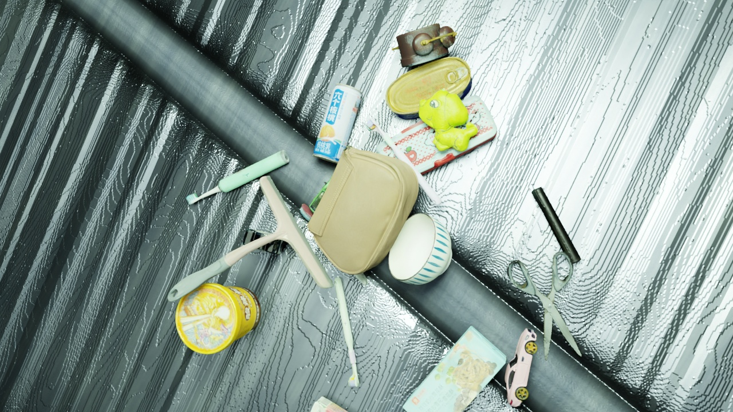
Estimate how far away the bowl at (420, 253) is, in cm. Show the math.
Edge pixels: (419, 213), (419, 284)
True size: about 11.7 cm
Size in the image = 284 - 213 = 71 px
Focal length: about 530 px
Distance = focal length * true size / size in the image = 530 * 11.7 / 71 = 87.3 cm
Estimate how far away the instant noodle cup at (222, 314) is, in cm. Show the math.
Edge pixels: (175, 318), (259, 318)
True size: about 15.1 cm
Size in the image = 259 - 175 = 84 px
Distance = focal length * true size / size in the image = 530 * 15.1 / 84 = 95.3 cm
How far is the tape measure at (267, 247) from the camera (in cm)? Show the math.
Edge pixels: (244, 234), (285, 248)
True size: about 7.8 cm
Size in the image = sqrt((285 - 244)^2 + (248 - 234)^2) = 43 px
Distance = focal length * true size / size in the image = 530 * 7.8 / 43 = 96.1 cm
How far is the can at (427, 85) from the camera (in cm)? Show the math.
Edge pixels: (387, 105), (470, 69)
True size: about 15.3 cm
Size in the image = sqrt((470 - 387)^2 + (105 - 69)^2) = 90 px
Distance = focal length * true size / size in the image = 530 * 15.3 / 90 = 90.1 cm
